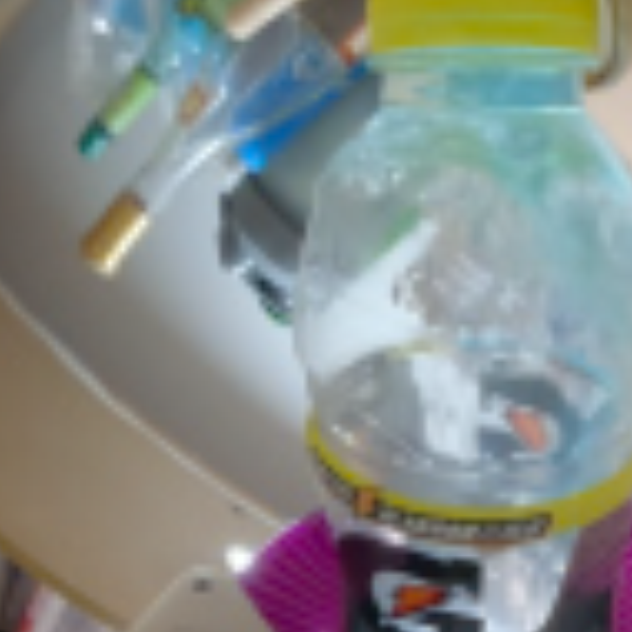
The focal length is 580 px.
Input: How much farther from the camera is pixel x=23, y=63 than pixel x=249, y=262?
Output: 22.9 cm more distance.
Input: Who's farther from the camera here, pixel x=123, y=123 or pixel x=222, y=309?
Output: Farther: pixel x=222, y=309
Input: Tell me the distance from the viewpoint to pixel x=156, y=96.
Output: About 38.6 cm from the camera.
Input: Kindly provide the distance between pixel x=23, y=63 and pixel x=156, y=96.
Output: About 35.7 cm.
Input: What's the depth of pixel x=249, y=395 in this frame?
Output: Close to 70.8 cm.
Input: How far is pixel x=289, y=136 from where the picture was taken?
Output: Close to 35.2 cm.
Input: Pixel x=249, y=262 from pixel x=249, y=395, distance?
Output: Straight line: 37.1 cm.
